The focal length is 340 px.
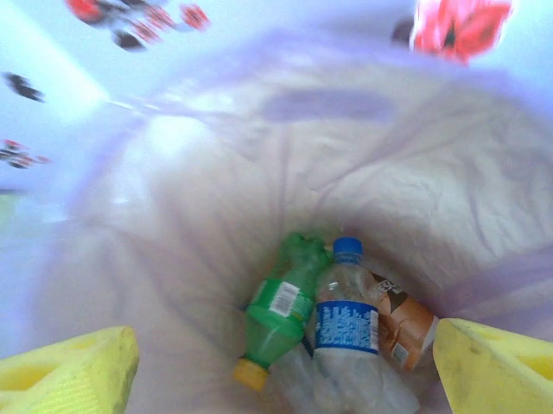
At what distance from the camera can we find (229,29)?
0.291 meters

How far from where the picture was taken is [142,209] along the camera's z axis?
0.718 ft

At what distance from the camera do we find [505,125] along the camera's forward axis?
153 mm

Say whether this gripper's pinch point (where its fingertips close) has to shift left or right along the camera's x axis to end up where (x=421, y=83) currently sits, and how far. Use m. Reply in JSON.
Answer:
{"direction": "right", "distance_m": 0.069}

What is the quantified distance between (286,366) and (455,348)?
27.5cm

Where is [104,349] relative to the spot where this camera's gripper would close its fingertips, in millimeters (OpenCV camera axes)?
(-43, -3, -15)

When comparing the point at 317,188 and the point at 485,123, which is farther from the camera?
the point at 317,188

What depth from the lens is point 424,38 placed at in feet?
0.907

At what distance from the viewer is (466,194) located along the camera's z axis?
20.9 centimetres

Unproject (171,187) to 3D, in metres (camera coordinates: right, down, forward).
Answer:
(-0.075, -0.014, 0.233)

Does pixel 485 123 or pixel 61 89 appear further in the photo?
pixel 61 89

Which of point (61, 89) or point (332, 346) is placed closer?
point (332, 346)

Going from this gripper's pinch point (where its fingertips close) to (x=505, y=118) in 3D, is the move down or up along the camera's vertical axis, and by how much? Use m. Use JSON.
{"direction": "up", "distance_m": 0.077}

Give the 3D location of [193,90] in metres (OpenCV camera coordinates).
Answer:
(-0.048, -0.067, 0.191)

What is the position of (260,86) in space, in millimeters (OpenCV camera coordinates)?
(-11, -73, 202)

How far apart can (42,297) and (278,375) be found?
24.1 cm

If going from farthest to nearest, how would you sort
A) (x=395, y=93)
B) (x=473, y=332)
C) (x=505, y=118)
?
1. (x=395, y=93)
2. (x=505, y=118)
3. (x=473, y=332)

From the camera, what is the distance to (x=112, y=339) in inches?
3.22

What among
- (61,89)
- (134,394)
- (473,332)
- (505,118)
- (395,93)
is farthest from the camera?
(61,89)

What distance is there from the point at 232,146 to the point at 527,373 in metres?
0.209

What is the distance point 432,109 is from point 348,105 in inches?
2.06

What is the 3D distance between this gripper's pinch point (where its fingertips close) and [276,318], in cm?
23.2

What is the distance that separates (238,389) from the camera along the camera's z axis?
0.318 metres

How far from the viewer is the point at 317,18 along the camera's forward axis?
0.272 m

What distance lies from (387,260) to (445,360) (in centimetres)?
30.8

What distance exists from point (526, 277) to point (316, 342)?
0.599 ft

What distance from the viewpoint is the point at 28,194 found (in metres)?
0.630
